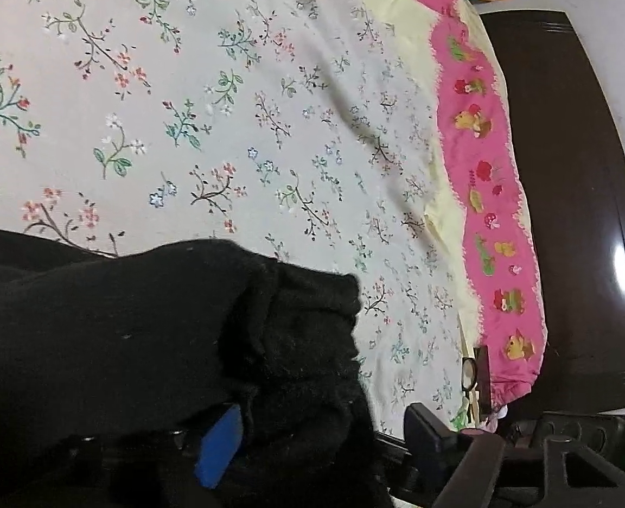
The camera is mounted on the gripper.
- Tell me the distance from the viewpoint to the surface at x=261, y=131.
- 29.6 cm
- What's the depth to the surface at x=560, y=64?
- 116.2 cm
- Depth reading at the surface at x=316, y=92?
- 38.8 cm
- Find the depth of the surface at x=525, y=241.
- 95.7 cm
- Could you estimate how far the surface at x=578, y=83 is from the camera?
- 113.6 cm
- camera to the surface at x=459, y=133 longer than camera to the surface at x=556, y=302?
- no
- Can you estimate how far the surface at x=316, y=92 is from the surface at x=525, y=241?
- 80.3 cm
